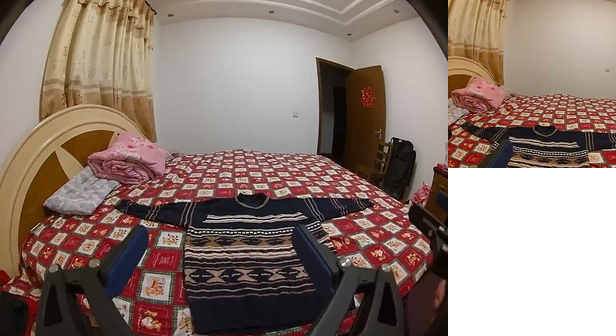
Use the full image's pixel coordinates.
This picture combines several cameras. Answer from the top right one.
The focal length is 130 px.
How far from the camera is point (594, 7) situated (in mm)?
2127

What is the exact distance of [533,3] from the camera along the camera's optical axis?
7.858 ft

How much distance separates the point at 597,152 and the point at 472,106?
3.528ft

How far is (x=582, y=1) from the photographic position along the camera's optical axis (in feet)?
7.13

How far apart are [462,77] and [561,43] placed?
1.85 meters

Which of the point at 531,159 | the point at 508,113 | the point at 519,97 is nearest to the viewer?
the point at 531,159

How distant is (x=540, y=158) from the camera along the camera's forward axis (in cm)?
46.2

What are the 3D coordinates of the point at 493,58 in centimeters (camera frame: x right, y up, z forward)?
(-62.0, 41.7, 192.7)

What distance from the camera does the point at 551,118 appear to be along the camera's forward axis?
938 mm

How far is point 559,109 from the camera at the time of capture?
1140 mm

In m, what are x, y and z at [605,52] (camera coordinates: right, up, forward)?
(1.403, 0.697, 2.182)

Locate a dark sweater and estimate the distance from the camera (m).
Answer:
(547, 160), 0.448 m

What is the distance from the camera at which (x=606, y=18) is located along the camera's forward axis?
6.854ft

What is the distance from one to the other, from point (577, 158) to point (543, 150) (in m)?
0.16

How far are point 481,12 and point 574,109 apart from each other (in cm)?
171.2

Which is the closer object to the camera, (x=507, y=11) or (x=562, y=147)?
(x=562, y=147)

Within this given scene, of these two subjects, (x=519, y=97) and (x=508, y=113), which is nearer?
(x=508, y=113)

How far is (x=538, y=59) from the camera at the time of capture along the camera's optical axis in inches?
96.91
